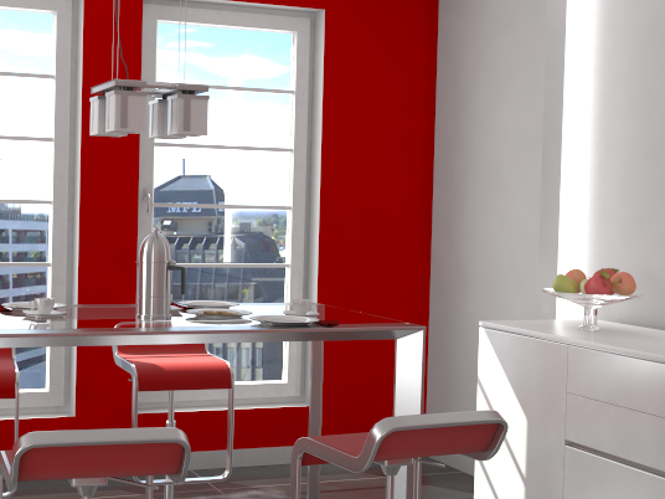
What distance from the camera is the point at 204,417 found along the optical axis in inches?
221

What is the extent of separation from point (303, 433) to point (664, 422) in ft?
7.77

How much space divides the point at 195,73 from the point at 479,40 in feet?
4.84

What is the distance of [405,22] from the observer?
6.04 meters

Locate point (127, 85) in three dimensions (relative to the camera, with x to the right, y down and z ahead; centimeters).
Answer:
(-62, -49, 326)

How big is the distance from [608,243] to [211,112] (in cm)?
206

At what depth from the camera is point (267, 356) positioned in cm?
590

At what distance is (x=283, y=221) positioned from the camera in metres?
5.91

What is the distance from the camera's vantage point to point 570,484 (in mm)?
4371

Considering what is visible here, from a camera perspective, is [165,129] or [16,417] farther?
[16,417]

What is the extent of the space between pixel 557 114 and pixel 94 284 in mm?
2367

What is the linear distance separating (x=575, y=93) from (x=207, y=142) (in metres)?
1.83

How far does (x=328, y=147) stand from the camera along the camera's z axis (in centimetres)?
587

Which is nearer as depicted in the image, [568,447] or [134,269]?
[568,447]

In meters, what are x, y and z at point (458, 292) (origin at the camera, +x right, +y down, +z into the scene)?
(0.66, 0.23, 5.94)

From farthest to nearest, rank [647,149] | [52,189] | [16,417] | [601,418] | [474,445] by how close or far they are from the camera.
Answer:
[52,189] > [647,149] > [601,418] > [16,417] > [474,445]

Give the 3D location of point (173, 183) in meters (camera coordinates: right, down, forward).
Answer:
(-0.82, -0.34, 5.62)

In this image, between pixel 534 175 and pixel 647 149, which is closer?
pixel 647 149

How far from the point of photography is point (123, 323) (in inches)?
128

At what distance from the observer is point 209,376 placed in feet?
13.9

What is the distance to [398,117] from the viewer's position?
19.8 feet

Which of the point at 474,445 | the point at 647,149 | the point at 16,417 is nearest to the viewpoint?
the point at 474,445

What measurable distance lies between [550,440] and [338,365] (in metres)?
1.69
